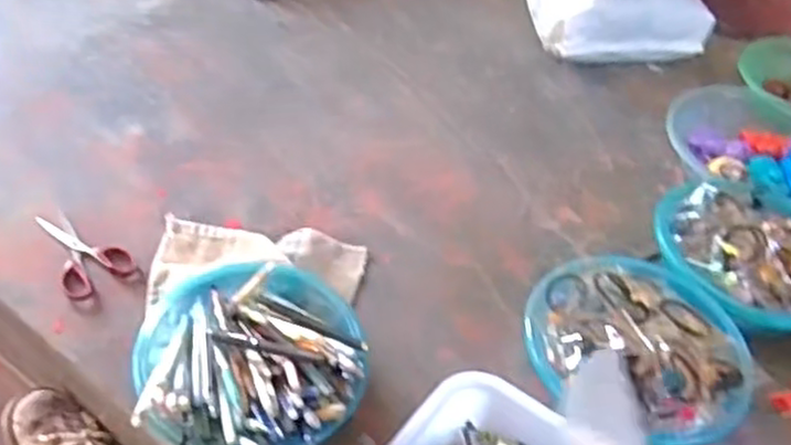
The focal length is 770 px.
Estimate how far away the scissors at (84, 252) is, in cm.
91.8
